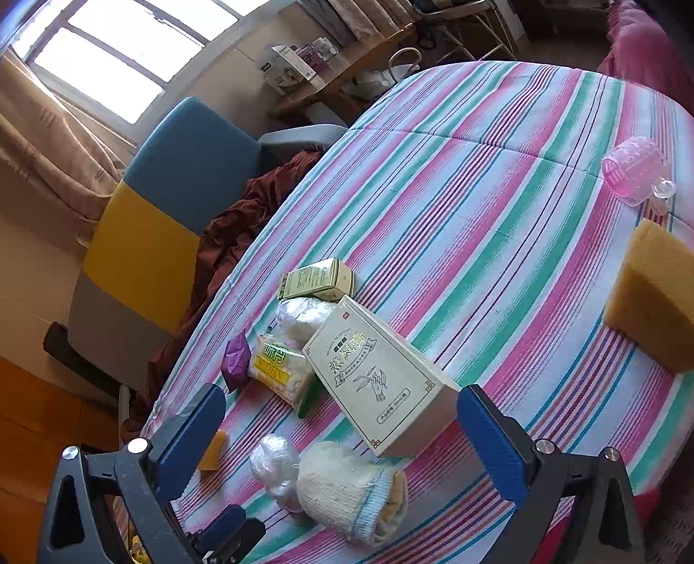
**Check the photo: how much farther is the point at (141, 302) than the point at (396, 511) (cm)? Just the number.**
69.0

**Check the photo: how much farther is the point at (155, 345) than the point at (289, 280) (cm)? Just the number.**
60.6

**Check the photo: how much farther is the point at (156, 155) than the point at (213, 460) (cm)? Just the number.**
46.0

**What's the range from the camera to the point at (287, 456) (cm)? Just the number.**
17.5

**Estimate, in the real 3D scene, the distance from the point at (156, 155) to the point at (155, 345). Use cm. Just the number.**
70.0

**Estimate the true distance between the point at (396, 511) and the point at (213, 460). Use cm. Just the number.**
23.5

